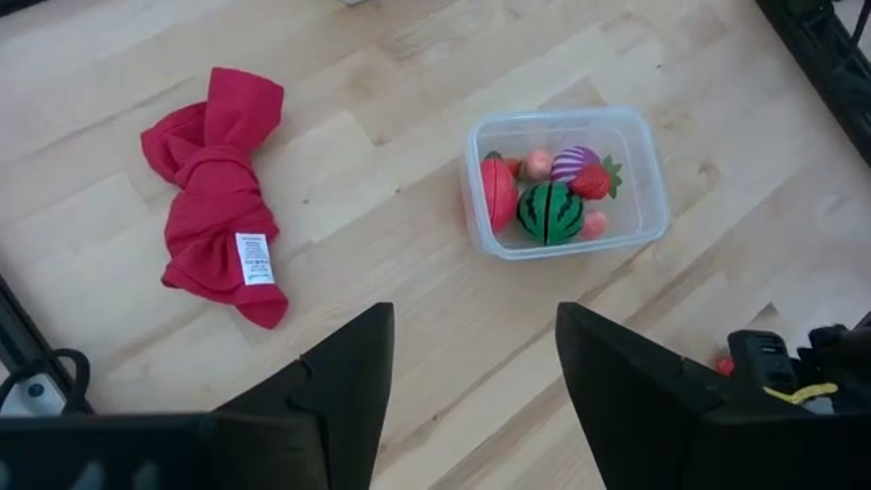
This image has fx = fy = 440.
### Depth-wise, which is further back, the red cloth or the purple ball at [576, 157]?
The purple ball.

### Checking: how far is the larger red strawberry from my camera right now? Report lengths in centimetres.
39.5 cm.

### Find the real distance, not the image one, between the purple ball at [576, 157] and the red cloth at [200, 143]. Report lengths in centimetres.
33.4 cm.

